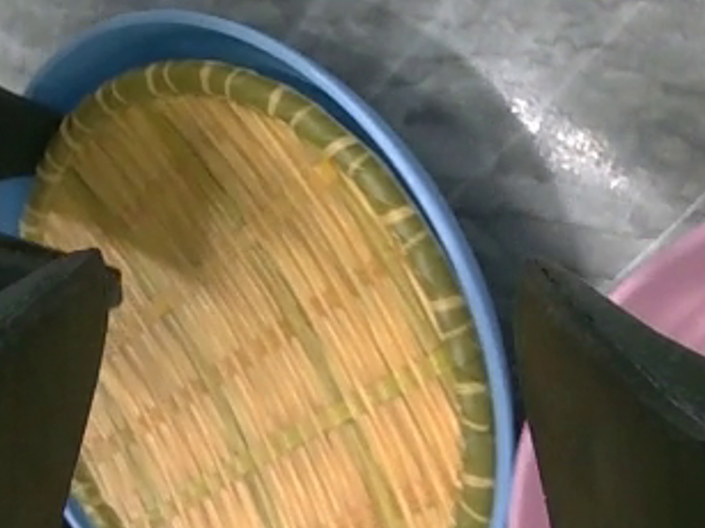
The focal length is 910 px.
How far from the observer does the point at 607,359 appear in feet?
0.33

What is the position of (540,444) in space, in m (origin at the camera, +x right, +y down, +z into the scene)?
(0.026, 0.025, 0.131)

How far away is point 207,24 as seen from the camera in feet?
0.75

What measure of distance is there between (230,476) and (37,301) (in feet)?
0.58

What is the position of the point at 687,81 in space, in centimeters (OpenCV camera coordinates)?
(7.2, -3.9, 19.2)

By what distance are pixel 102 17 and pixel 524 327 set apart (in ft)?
0.67

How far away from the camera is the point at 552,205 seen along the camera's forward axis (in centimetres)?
21.8

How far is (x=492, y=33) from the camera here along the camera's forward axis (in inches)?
8.41

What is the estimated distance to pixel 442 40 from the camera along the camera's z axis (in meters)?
0.22

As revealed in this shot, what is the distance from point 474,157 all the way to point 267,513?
0.413ft

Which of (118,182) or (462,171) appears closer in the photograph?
(462,171)

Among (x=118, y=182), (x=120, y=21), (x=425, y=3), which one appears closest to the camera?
(x=425, y=3)

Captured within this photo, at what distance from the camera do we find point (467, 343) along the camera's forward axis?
213mm

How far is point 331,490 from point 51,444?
14.4cm

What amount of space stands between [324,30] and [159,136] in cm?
5.9

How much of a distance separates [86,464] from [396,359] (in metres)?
0.14

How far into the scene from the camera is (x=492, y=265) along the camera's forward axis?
9.12 inches

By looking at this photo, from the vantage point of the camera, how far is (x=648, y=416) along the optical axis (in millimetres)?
86

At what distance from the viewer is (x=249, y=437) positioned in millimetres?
279

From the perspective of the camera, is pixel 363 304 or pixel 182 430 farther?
pixel 182 430

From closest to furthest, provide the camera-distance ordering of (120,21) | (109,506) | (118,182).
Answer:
(120,21)
(118,182)
(109,506)

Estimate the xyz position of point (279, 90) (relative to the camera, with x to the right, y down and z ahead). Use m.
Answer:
(-0.019, -0.044, 0.224)

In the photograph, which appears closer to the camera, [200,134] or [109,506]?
[200,134]
